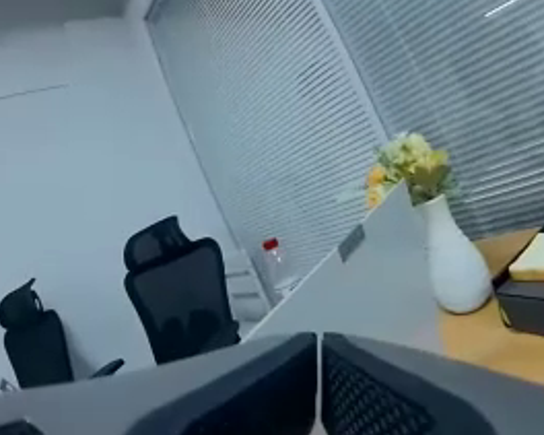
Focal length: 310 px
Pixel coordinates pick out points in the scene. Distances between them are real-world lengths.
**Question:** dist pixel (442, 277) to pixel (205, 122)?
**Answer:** That's roughly 56.1 inches.

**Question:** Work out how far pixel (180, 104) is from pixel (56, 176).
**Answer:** About 31.3 inches, straight-line.

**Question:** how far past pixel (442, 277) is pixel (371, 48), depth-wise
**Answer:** Something like 12.2 inches.

